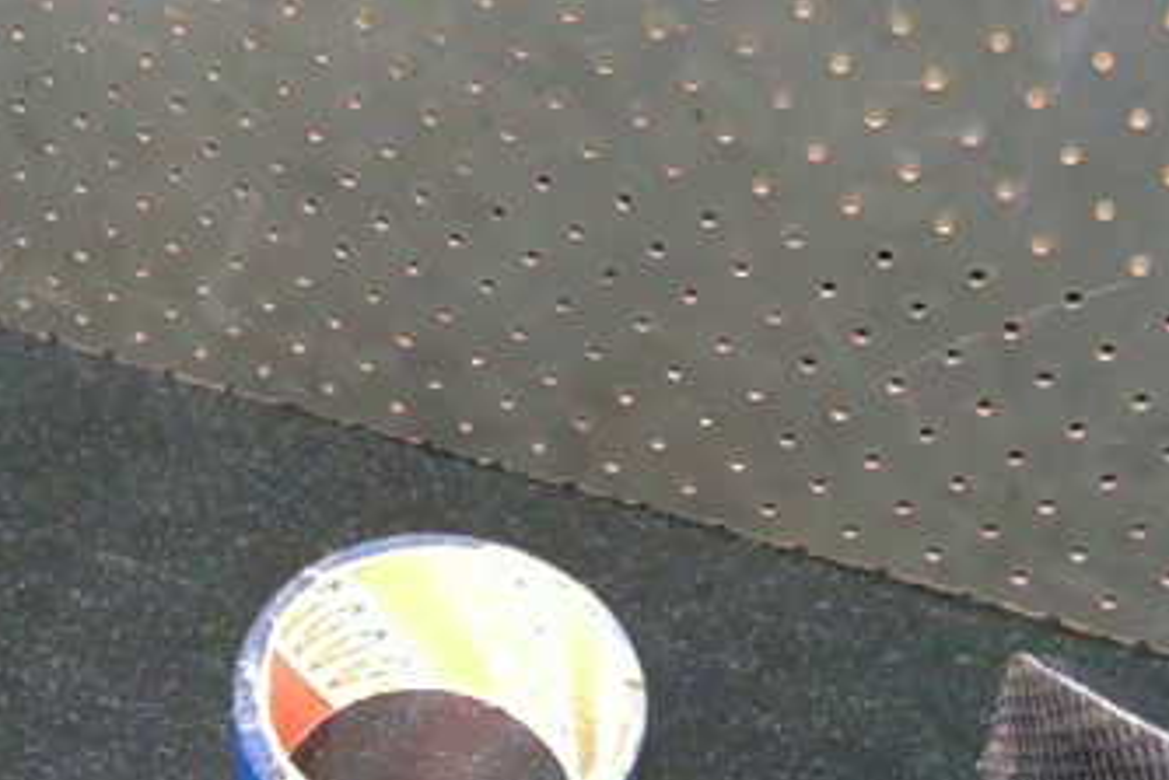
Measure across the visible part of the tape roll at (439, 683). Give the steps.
Actual size ≈ 8.3 cm
Edges: (236, 741), (642, 741)
Apparent size = 642 - 236 = 406 px
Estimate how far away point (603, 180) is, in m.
0.354
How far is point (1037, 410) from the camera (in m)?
0.336
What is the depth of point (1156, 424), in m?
0.326
